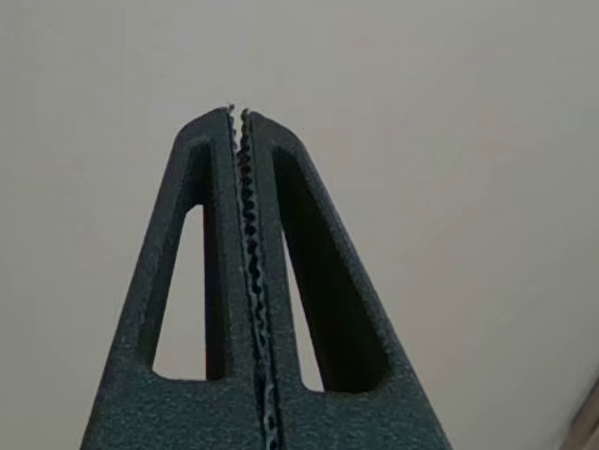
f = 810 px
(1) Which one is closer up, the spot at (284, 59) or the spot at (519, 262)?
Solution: The spot at (284, 59).
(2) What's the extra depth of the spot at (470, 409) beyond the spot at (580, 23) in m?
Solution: 0.241 m.
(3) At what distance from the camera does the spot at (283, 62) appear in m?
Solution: 0.519 m.
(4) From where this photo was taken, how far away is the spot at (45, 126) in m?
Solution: 0.530 m.
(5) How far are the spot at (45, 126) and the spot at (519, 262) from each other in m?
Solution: 0.369 m.
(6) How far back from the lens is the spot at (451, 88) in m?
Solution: 0.544 m.
